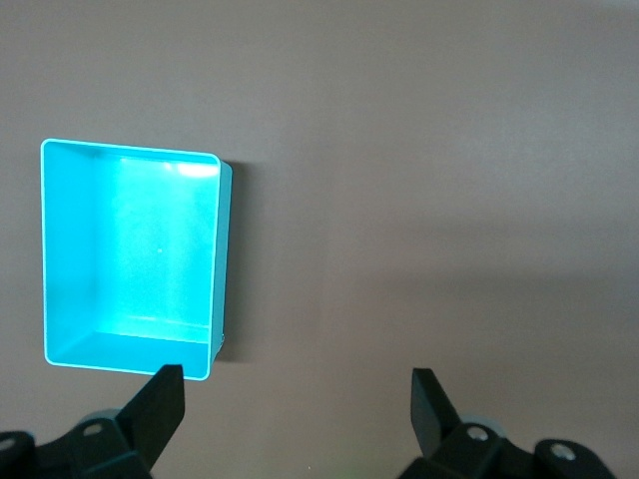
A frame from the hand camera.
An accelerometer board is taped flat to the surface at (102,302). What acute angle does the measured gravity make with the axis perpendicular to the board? 4 deg
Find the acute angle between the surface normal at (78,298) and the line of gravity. 86 deg
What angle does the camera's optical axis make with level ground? 82 deg
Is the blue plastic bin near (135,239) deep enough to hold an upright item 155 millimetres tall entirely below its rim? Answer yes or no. No
